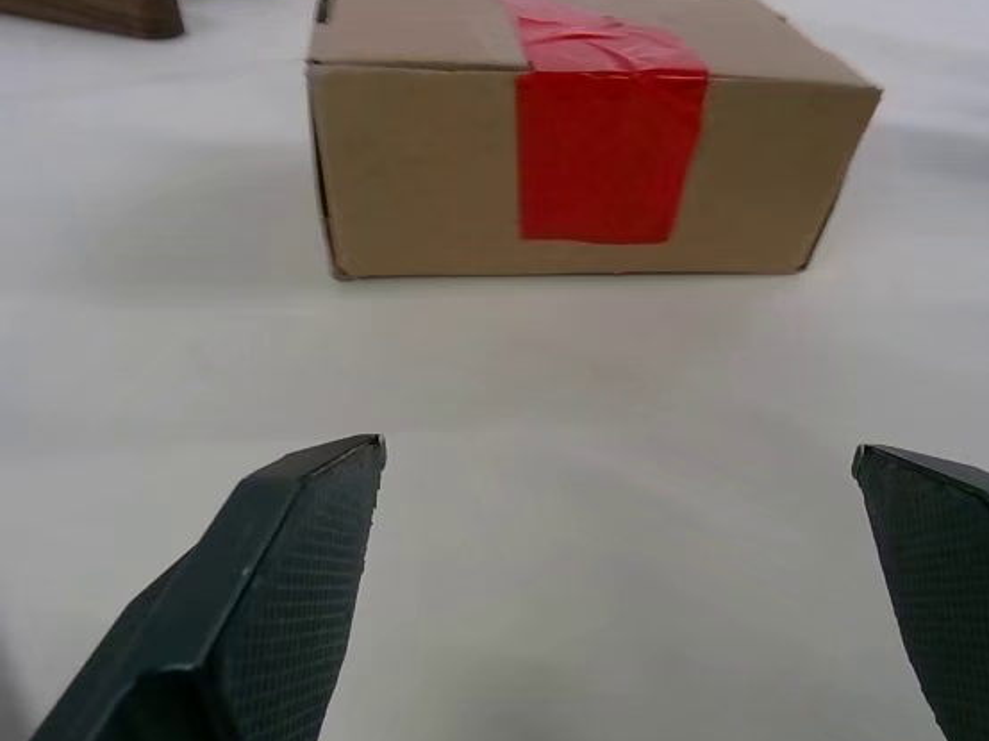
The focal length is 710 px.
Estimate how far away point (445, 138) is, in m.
0.184
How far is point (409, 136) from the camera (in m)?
0.182
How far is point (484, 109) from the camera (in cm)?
18.1
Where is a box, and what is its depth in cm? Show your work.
Pixel: (590, 140)
Edges: (313, 133), (861, 133)
Span in the image = 861 - 313 = 548 px
Actual span ≈ 15.3 cm
Distance from the camera = focal length * actual span / span in the image = 710 * 15.3 / 548 = 19.8 cm
